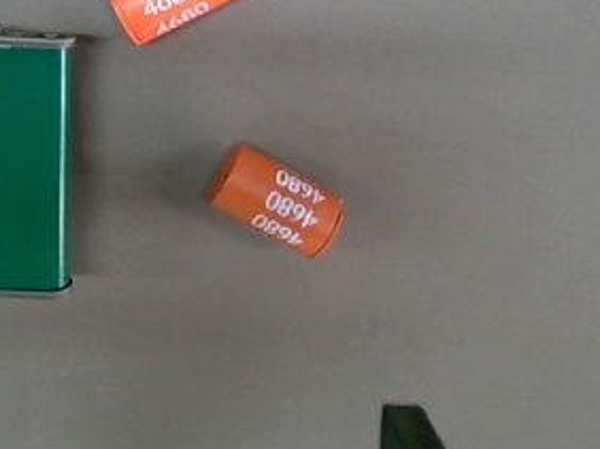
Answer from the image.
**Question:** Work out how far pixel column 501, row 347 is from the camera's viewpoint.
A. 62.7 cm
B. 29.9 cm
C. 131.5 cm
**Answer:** A.

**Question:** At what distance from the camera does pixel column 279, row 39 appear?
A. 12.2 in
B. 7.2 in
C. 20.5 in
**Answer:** C.

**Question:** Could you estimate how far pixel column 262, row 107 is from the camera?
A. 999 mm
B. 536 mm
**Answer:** B.

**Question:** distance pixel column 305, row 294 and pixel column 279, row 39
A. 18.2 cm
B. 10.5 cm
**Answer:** A.

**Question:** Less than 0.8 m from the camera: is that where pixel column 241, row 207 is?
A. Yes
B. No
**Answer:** A.

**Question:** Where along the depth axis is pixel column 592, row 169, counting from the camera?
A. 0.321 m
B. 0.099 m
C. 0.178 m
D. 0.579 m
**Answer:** D.

